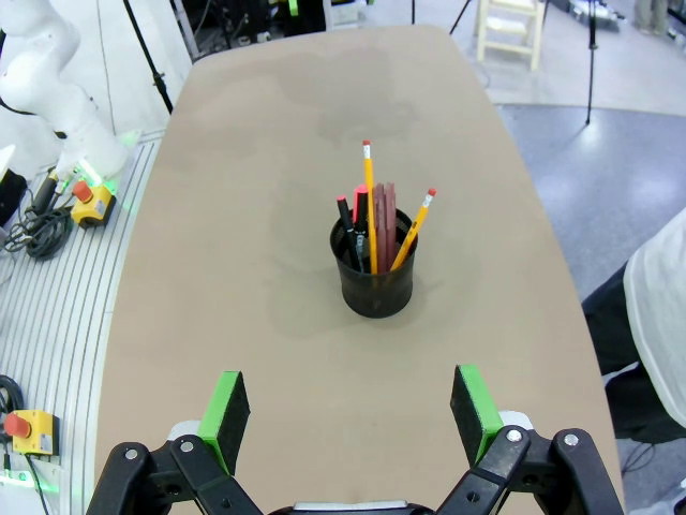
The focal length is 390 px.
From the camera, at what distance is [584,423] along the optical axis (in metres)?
0.338

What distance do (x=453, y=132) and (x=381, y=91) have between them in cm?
16.4

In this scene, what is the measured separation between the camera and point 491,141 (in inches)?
22.00

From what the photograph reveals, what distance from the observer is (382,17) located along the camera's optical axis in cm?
268.4

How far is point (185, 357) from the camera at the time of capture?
1.398 feet

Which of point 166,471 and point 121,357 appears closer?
point 166,471

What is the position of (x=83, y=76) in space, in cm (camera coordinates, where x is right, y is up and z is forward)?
(-103.1, 75.4, 116.0)

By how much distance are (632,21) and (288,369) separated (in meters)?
4.818

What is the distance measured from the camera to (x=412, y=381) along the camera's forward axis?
389 mm

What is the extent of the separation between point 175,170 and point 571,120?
2.206 metres

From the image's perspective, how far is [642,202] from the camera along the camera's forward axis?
158.4 centimetres

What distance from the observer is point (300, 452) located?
36.2 centimetres

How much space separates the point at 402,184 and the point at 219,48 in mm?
2761

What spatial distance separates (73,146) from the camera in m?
0.700

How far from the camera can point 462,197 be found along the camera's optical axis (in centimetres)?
50.4

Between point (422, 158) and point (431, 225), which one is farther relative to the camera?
point (422, 158)

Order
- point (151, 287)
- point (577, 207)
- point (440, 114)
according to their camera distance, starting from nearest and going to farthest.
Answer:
point (151, 287) → point (440, 114) → point (577, 207)

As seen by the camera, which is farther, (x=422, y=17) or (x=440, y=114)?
(x=422, y=17)

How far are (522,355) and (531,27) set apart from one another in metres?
2.725

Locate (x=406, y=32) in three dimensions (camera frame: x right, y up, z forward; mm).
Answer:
(141, 532, 765)

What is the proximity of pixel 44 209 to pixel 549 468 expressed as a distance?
109.8 cm

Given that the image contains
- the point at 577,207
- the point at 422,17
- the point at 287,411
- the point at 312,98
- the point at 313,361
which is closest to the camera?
the point at 287,411

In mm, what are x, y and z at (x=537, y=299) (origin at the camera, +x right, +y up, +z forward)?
(226, -37, 419)
